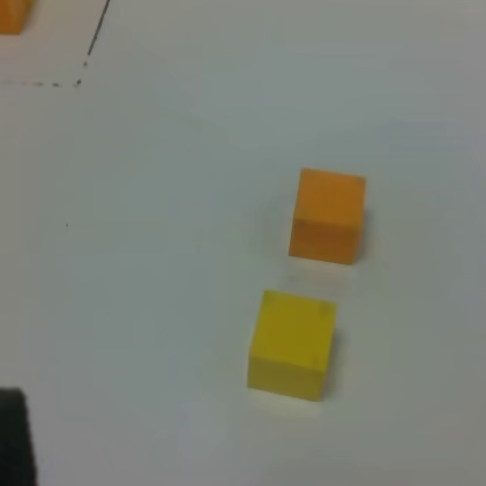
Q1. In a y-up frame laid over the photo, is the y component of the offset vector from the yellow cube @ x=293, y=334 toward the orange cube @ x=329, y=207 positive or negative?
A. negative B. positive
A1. B. positive

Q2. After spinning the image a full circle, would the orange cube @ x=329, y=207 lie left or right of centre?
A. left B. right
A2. B. right

